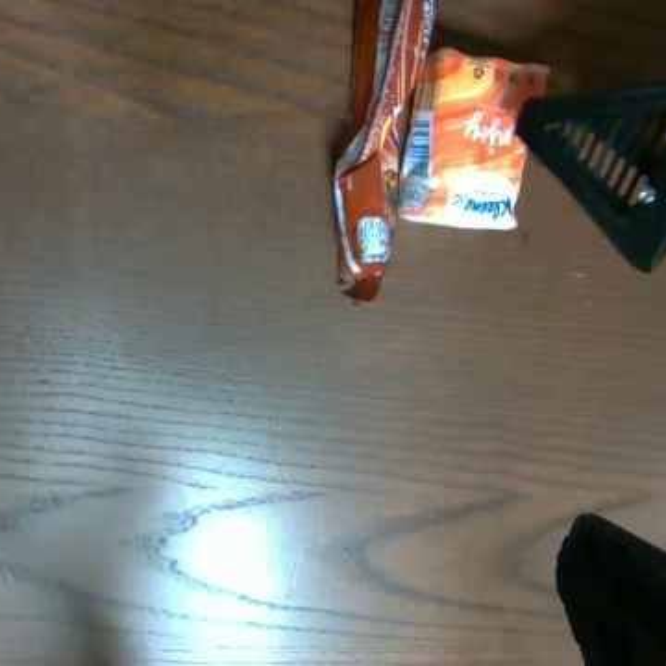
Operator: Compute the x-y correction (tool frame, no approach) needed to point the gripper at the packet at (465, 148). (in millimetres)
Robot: 84 right, 30 up
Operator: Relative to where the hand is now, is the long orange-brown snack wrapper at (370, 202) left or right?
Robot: right
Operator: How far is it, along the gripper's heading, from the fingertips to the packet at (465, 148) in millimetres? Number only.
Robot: 199
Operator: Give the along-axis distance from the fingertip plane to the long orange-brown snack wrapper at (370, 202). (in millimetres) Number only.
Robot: 182
